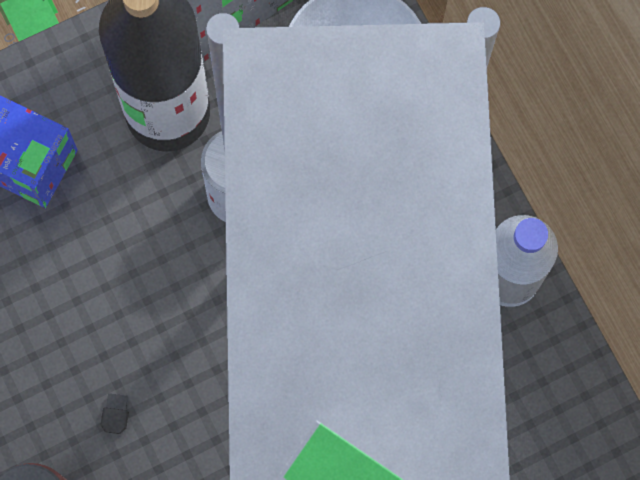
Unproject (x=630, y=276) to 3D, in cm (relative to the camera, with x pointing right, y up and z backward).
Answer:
(39.1, -4.6, -212.5)

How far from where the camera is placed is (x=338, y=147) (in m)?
1.063

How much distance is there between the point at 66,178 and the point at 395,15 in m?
0.376

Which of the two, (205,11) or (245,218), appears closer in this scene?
(245,218)

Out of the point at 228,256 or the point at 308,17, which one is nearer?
the point at 228,256

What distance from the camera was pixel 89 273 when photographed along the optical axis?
5.571 feet

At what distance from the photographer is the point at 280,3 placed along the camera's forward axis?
175.4 centimetres

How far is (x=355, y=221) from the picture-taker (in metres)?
1.052

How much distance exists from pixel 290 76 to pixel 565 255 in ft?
4.448

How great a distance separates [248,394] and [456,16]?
138.9cm

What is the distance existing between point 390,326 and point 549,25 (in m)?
1.004

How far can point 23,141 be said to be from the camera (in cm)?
165.5

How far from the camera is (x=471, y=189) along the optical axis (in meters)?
1.058

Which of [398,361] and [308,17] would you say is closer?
[398,361]

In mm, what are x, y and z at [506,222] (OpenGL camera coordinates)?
(175, 16, -1586)

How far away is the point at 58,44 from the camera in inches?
69.20

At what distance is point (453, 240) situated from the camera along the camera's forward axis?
104.9cm
